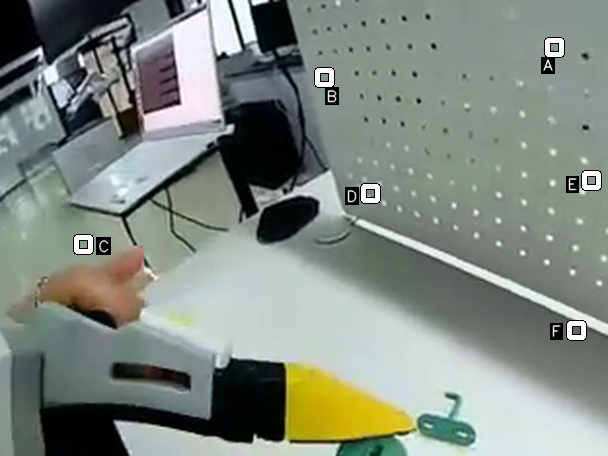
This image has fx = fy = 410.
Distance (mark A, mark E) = 9.9 centimetres.
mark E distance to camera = 24.2 centimetres.
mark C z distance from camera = 319.8 centimetres.
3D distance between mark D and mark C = 337.1 centimetres.
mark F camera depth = 29.5 centimetres.
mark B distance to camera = 44.4 centimetres.
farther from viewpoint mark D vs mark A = Mark D.
